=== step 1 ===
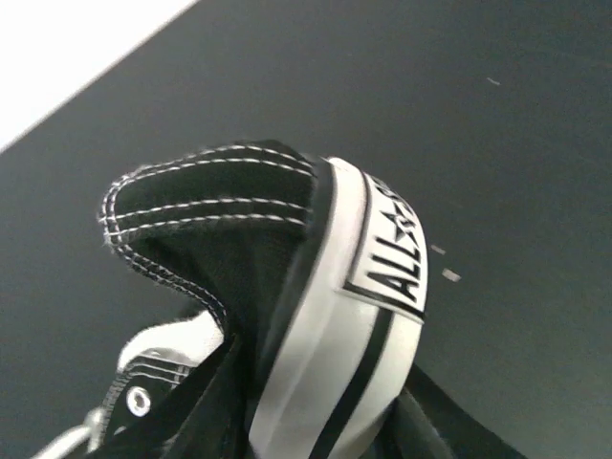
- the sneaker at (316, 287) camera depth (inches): 2.9
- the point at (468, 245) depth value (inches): 8.3
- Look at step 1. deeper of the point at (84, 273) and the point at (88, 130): point at (88, 130)
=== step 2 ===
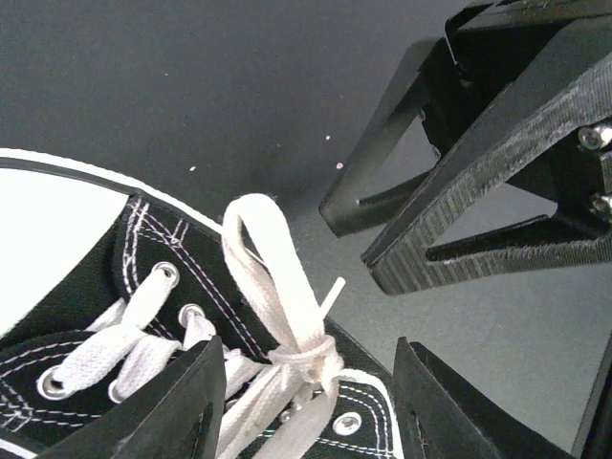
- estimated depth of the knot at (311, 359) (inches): 4.2
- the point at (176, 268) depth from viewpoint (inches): 4.9
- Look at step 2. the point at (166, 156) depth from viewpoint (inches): 6.6
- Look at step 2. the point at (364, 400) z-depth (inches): 4.7
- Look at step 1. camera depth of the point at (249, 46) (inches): 14.7
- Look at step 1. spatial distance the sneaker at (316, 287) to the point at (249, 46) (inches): 14.3
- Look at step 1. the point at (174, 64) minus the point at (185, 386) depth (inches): 13.3
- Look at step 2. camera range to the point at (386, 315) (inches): 7.7
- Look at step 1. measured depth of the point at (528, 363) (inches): 6.9
